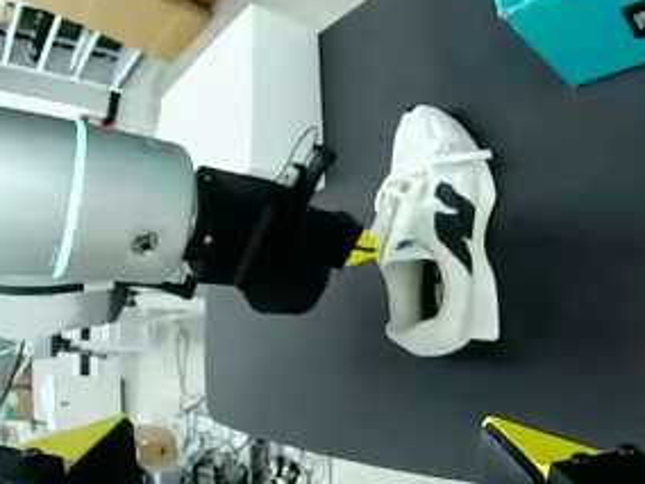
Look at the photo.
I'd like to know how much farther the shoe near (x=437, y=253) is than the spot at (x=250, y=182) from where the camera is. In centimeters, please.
~12.7 cm
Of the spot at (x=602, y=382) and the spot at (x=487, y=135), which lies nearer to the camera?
the spot at (x=602, y=382)
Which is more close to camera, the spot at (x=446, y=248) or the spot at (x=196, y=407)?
the spot at (x=446, y=248)
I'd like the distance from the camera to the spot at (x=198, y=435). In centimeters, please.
~236.2 cm
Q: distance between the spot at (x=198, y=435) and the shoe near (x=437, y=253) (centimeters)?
~229.2 cm
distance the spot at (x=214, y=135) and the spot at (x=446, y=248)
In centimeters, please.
~44.6 cm
